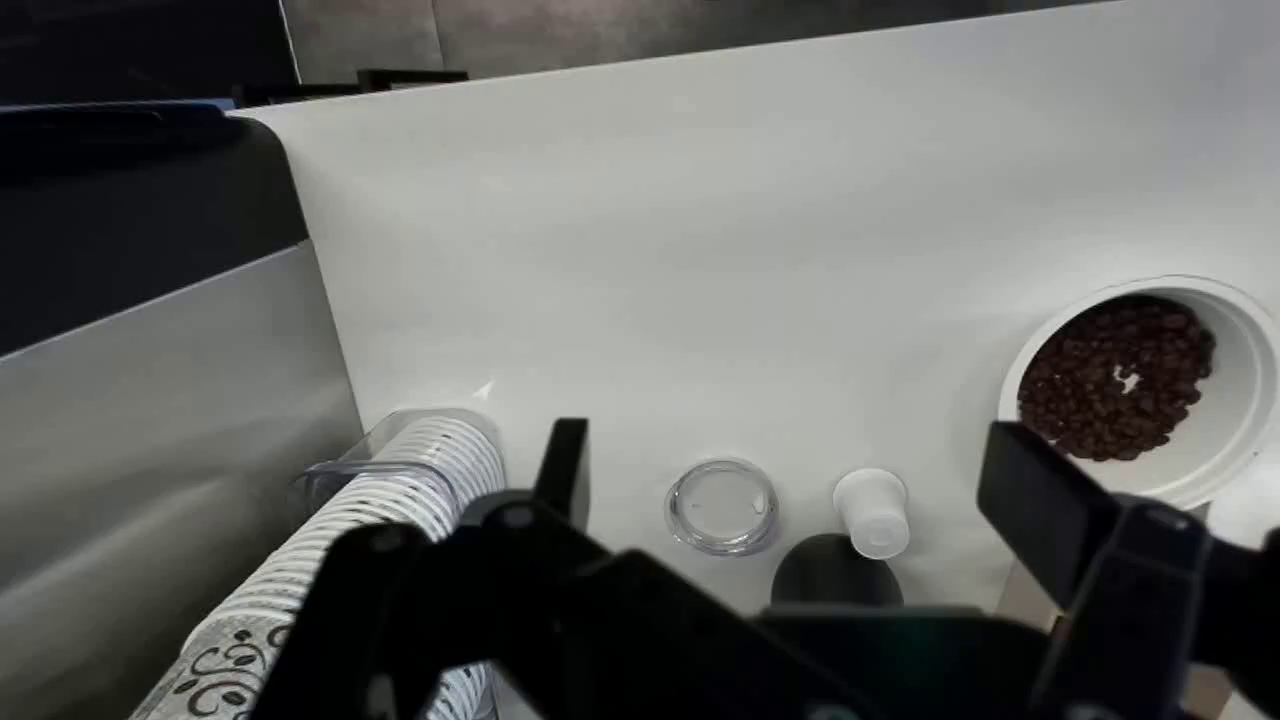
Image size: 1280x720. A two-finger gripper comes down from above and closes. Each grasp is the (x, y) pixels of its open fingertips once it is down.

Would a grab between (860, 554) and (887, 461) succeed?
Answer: No

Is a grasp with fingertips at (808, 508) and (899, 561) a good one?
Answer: No

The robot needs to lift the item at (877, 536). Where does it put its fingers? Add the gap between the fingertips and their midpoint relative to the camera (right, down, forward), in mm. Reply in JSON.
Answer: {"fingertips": [[825, 484], [921, 533]], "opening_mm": 75, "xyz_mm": [156, 100, 501]}

